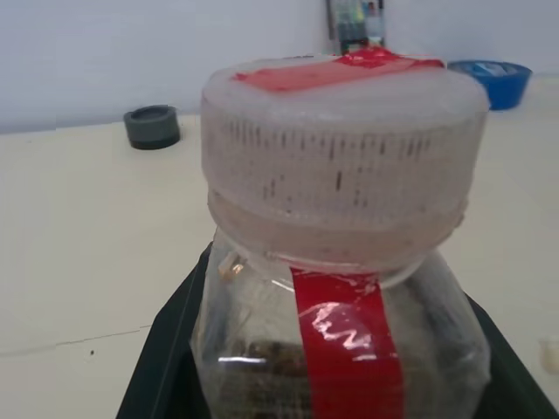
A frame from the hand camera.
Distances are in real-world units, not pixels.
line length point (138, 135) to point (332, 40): 30 cm
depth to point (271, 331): 7 cm
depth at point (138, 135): 42 cm
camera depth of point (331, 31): 49 cm
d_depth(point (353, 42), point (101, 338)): 27 cm
